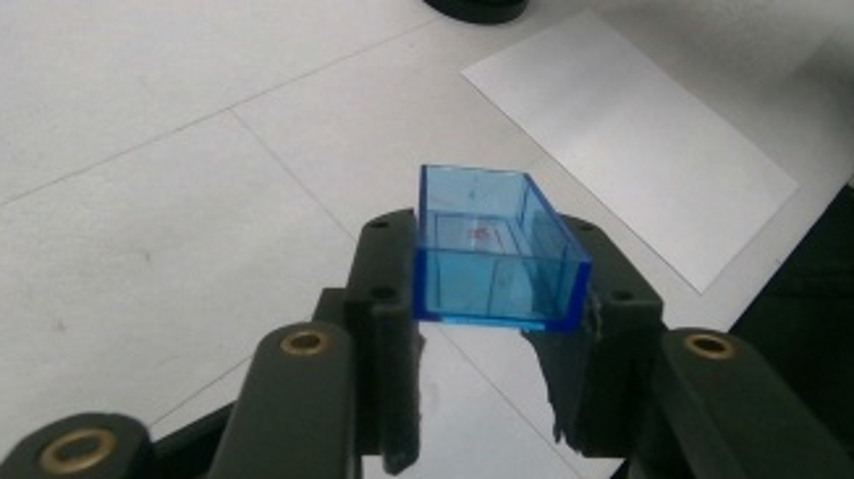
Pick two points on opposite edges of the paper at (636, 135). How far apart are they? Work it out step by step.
True size ≈ 14.7 cm
Endpoints: (531, 38), (749, 239)
Apparent size = sqrt((749 - 531)^2 + (239 - 38)^2) = 297 px
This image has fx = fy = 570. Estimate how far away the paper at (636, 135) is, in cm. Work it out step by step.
Distance from the camera = focal length * true size / apparent size = 570 * 14.7 / 297 = 28.2 cm
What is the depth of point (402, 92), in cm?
25.3
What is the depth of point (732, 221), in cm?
26.5
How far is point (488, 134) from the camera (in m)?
0.254
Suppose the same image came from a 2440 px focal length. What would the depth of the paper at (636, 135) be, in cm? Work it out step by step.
Distance from the camera = focal length * true size / apparent size = 2440 * 14.7 / 297 = 120.8 cm
